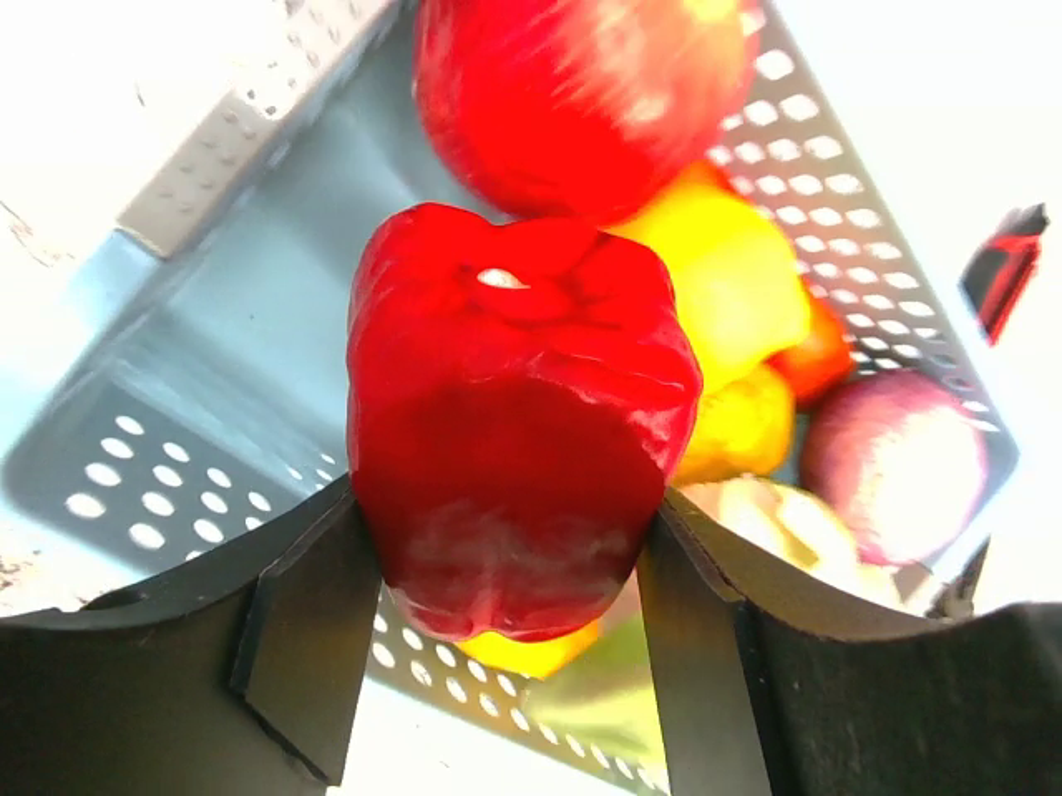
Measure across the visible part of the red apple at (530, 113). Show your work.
Actual size ≈ 8.4 cm
Edge pixels: (420, 113), (730, 113)
Size in pixels = 730 - 420 = 310 px
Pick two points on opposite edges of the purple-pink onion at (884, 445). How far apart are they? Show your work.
Actual size ≈ 7.3 cm
Edge pixels: (840, 388), (955, 538)
Size in pixels = sqrt((955 - 840)^2 + (538 - 388)^2) = 189 px
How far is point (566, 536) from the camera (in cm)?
11.7
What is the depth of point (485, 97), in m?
0.153
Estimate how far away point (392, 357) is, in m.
0.100
